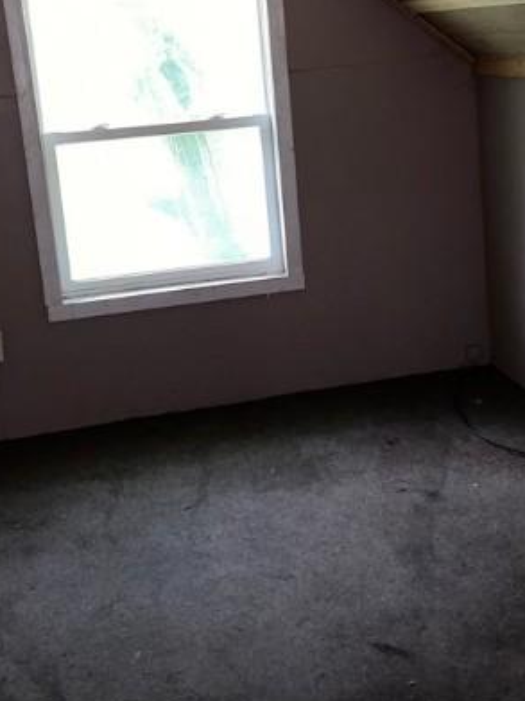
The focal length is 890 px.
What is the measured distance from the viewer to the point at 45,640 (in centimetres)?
247

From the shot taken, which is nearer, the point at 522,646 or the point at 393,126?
the point at 522,646

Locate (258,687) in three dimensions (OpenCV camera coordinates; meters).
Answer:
(-0.01, 0.78, 2.23)

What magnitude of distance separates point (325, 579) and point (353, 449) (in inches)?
31.2

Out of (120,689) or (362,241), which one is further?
(362,241)

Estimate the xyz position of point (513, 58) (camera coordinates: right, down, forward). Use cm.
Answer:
(93, -107, 317)

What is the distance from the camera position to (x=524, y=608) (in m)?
2.40

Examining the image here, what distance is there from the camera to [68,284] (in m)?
3.52

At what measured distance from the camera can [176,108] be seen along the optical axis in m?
3.42

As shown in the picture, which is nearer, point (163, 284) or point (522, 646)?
point (522, 646)

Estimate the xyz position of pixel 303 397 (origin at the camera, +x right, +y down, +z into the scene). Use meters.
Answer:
(0.17, 0.19, 3.80)

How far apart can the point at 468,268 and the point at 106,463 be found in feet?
5.56

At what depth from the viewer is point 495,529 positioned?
2.76m

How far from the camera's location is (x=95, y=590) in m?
2.67

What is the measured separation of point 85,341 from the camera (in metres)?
3.57

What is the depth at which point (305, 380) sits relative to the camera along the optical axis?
383 cm

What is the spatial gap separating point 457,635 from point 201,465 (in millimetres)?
1254

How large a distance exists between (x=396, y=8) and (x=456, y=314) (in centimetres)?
132

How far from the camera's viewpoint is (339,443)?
3393 millimetres

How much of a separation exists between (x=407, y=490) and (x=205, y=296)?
112 cm

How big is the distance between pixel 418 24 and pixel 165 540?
2.18 m
